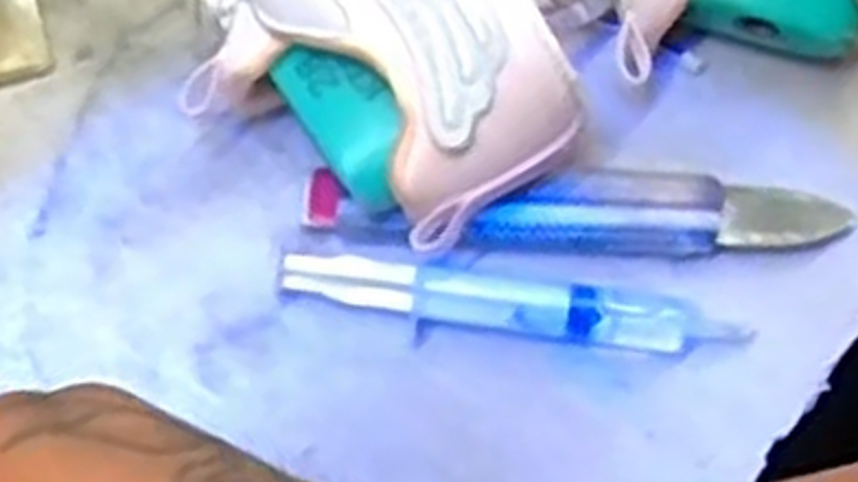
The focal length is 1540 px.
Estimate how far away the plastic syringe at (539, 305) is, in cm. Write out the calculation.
Opposite edges: (276, 273), (746, 338)
Physical span ≈ 14.4 cm
Apparent span = √((746 − 276)² + (338 − 273)²) = 474 px
Distance = focal length × physical span / apparent span = 1540 × 14.4 / 474 = 46.8 cm
